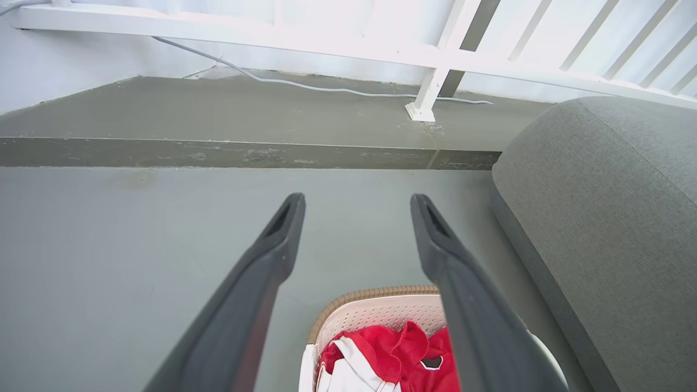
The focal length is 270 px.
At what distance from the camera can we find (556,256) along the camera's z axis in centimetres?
42.6

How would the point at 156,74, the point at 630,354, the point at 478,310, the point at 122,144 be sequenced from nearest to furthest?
1. the point at 478,310
2. the point at 630,354
3. the point at 122,144
4. the point at 156,74

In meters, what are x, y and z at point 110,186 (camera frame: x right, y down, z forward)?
(-0.467, -0.001, 0.509)

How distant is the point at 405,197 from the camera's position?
0.631 metres

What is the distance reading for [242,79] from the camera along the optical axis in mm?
709

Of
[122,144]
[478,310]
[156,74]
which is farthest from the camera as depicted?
[156,74]

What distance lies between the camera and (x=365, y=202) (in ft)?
1.973

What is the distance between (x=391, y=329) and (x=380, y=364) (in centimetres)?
5.0

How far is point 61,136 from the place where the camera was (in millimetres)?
475

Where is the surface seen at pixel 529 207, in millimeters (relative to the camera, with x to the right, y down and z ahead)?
(331, 37, 478)

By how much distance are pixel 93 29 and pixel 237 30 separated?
0.255 meters

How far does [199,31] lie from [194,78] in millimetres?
212

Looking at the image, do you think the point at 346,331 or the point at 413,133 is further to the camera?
the point at 413,133

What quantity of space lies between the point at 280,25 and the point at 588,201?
61.2cm

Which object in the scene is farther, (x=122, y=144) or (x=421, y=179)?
(x=421, y=179)

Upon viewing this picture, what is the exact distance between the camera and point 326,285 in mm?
464

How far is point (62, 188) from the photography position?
486mm

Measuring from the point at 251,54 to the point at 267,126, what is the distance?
0.977 ft

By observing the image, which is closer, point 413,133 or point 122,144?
point 122,144

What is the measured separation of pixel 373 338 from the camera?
0.381 m

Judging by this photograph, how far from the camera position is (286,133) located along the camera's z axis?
59.8 cm

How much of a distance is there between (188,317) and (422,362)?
0.351 meters

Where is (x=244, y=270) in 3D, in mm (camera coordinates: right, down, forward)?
(-28, 23, 73)
